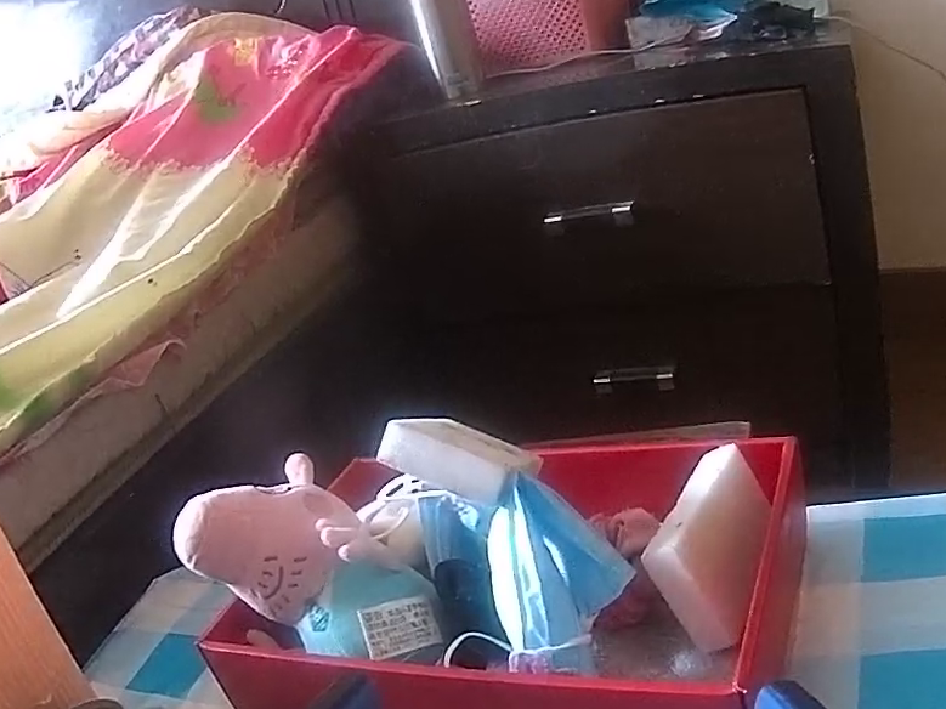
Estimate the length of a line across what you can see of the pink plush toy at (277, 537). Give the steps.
True size ≈ 6.7 cm
Edge pixels: (250, 486), (311, 601)
Size in pixels = sqrt((311 - 250)^2 + (601 - 486)^2) = 130 px
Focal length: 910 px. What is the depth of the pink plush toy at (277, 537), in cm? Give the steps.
Depth = focal length * true size / size in pixels = 910 * 6.7 / 130 = 46.9 cm
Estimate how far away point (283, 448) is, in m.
0.858
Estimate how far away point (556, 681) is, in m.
0.365
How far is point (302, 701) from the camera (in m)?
0.435
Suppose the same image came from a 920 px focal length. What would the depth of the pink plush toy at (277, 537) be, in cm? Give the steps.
Depth = focal length * true size / size in pixels = 920 * 6.7 / 130 = 47.4 cm
